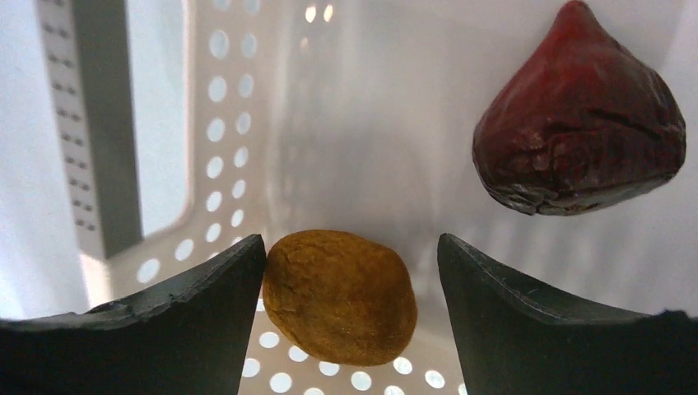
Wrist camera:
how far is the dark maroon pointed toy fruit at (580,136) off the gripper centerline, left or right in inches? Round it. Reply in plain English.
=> The left-right offset of the dark maroon pointed toy fruit at (580,136) with respect to the end effector is 2 inches right.
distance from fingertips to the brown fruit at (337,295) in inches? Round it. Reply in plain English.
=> Right now, the brown fruit at (337,295) is 1 inch from the gripper tips.
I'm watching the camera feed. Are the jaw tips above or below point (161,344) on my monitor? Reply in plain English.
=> The jaw tips appear above point (161,344) in the picture.
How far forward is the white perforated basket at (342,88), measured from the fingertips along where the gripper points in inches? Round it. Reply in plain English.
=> The white perforated basket at (342,88) lies ahead of the gripper tips, along the gripper axis, by 2 inches.
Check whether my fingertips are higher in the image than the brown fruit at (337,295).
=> Yes.
